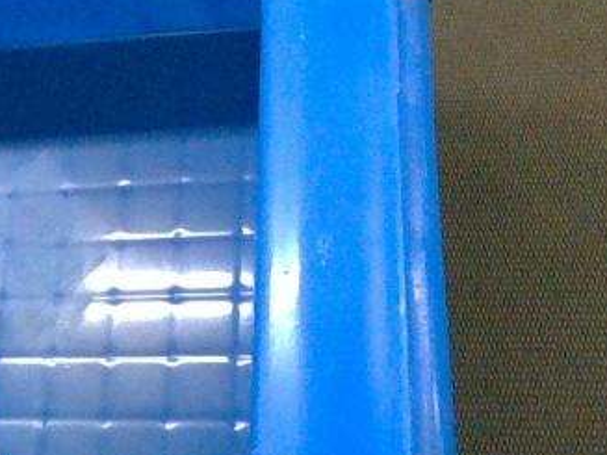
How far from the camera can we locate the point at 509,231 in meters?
0.259

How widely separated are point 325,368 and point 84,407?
0.595ft

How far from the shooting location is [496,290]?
0.250 meters

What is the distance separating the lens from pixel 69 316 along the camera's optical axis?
0.818 feet

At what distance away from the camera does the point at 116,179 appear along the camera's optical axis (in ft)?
0.885

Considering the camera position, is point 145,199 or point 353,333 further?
point 145,199

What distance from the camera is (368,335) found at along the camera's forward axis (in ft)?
0.253

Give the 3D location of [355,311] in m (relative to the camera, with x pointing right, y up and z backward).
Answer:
(0.005, -0.009, -0.077)

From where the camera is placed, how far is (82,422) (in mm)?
233

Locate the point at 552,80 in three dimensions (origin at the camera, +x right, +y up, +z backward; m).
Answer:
(0.090, 0.053, -0.287)

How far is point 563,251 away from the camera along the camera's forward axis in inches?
10.03

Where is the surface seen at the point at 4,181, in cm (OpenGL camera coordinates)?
(-11.3, 1.8, -27.3)

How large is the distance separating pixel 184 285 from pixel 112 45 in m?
0.104

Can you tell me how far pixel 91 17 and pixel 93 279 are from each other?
0.098 m

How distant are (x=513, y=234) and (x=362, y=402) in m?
0.195

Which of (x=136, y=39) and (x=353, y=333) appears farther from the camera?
(x=136, y=39)

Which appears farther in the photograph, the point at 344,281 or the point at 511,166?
the point at 511,166

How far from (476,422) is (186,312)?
9.9 centimetres

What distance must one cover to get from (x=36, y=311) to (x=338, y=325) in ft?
0.657

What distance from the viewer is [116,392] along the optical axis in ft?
0.776

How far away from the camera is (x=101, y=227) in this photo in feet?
0.861
